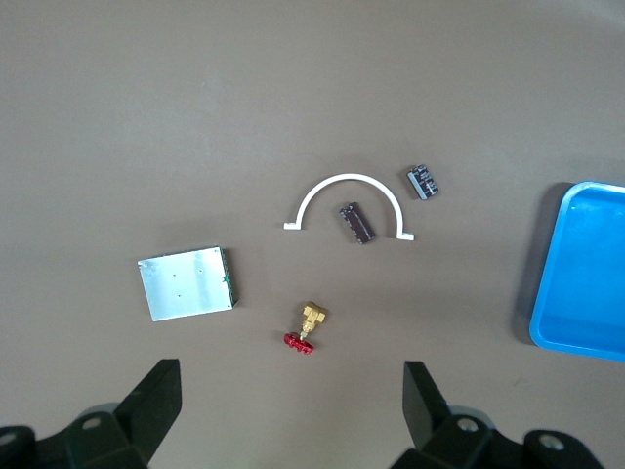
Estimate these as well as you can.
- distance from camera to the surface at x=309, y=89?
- Its depth is about 56.9 centimeters.
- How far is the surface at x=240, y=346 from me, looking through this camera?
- Roughly 63.2 centimeters.
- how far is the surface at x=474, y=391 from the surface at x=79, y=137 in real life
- Somewhere around 76.2 centimeters.
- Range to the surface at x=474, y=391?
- Estimated at 63.4 centimeters.
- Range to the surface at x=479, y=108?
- Estimated at 56.7 centimeters.
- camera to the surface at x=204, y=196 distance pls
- 59.7 centimeters or so.
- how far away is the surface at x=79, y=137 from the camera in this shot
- About 58.7 centimeters.
